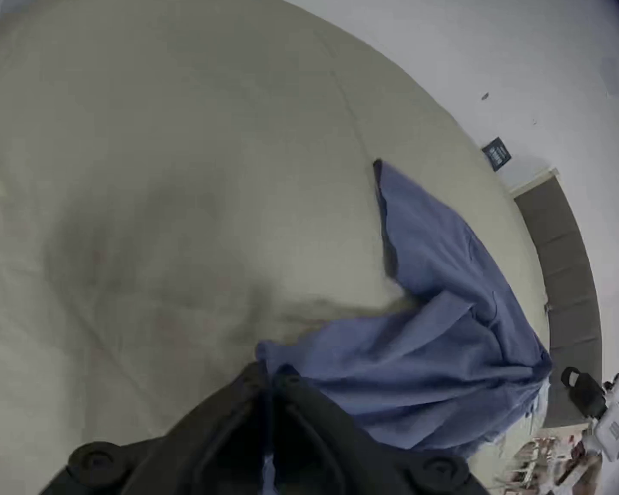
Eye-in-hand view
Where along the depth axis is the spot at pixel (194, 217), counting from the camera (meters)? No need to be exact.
approximately 0.14 m

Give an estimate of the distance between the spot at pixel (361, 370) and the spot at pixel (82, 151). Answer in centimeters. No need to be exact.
approximately 26 cm

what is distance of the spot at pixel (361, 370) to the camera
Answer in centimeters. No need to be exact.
approximately 17 cm

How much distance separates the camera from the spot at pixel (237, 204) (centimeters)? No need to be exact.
approximately 16 cm

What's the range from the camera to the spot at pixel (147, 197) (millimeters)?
approximately 129 mm

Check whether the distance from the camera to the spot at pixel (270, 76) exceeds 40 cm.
no

